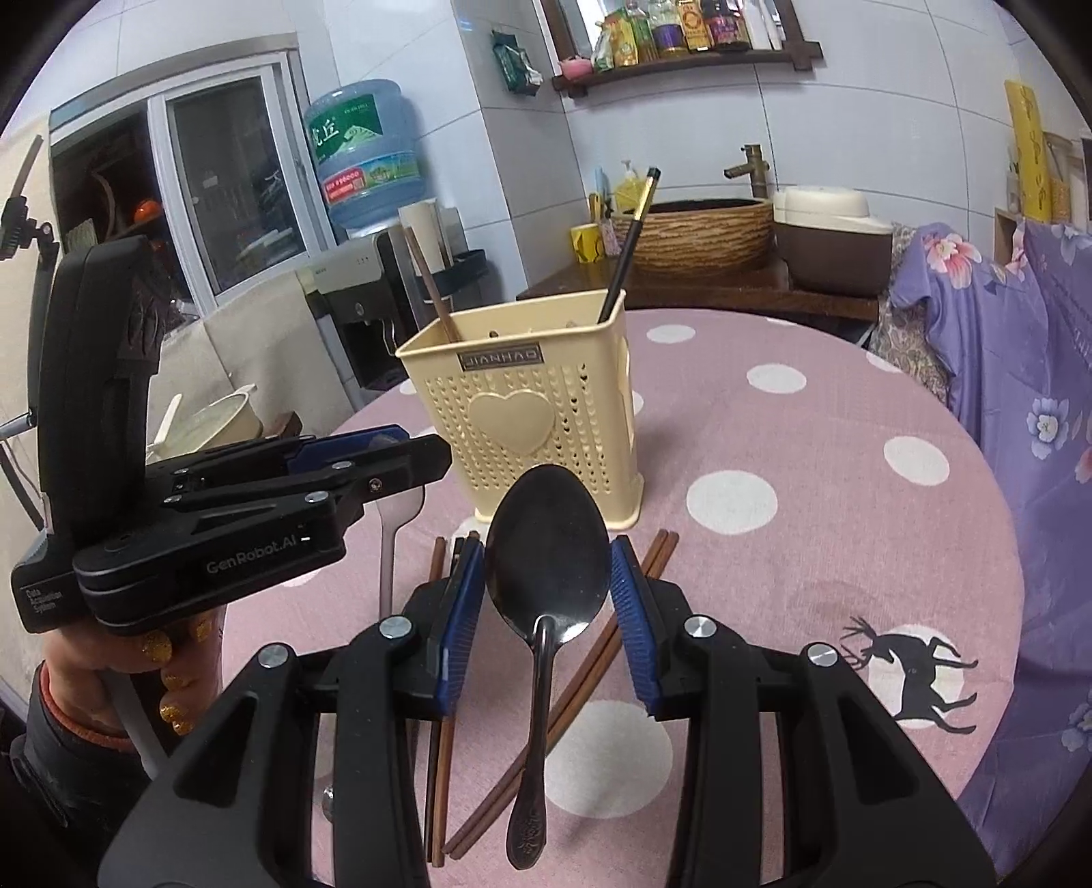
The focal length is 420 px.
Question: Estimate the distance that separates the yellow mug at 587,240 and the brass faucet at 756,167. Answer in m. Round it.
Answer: 0.52

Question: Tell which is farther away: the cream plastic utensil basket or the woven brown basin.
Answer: woven brown basin

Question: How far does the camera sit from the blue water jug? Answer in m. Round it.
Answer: 0.71

